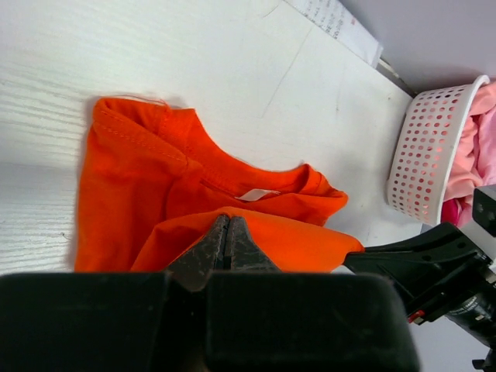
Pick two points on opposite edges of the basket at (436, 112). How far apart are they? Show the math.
True size: about 19.3 cm
Edges: (407, 213), (451, 87)
Apparent size = sqrt((451 - 407)^2 + (213 - 87)^2) = 133 px
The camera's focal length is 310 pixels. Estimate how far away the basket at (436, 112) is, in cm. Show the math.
Depth = focal length * true size / apparent size = 310 * 19.3 / 133 = 45.0 cm
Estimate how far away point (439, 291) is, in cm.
29.9
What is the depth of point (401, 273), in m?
0.31
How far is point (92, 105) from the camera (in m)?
0.18
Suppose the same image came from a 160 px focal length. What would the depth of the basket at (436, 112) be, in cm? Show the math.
Depth = focal length * true size / apparent size = 160 * 19.3 / 133 = 23.2 cm
